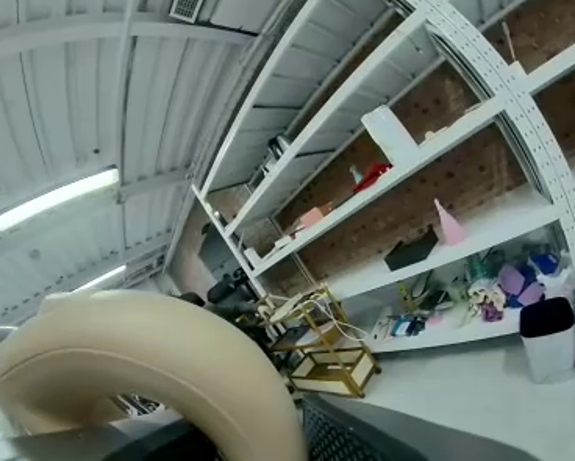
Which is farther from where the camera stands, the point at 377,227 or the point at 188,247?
the point at 188,247

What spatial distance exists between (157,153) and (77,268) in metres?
2.54

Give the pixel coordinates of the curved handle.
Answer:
[167, 375]

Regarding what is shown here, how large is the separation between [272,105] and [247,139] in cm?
30.8

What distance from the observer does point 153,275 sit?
17.496 ft

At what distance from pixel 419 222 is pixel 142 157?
9.235 feet

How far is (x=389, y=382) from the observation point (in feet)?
3.73

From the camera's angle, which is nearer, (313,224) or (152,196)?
(313,224)

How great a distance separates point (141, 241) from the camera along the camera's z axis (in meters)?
4.16

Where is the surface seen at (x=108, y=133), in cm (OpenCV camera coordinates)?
(-162.1, -98.2, 186.8)

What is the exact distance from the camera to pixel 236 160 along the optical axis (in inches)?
73.35

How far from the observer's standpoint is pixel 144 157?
2.50 metres

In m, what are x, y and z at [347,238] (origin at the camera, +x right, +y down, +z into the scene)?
(0.501, 0.056, 1.967)

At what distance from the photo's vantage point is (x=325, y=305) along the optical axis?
1377mm

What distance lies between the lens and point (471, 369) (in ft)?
2.84

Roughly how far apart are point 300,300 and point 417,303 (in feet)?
2.54

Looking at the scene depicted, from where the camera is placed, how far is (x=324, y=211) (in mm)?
1364

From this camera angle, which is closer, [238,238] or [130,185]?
[238,238]
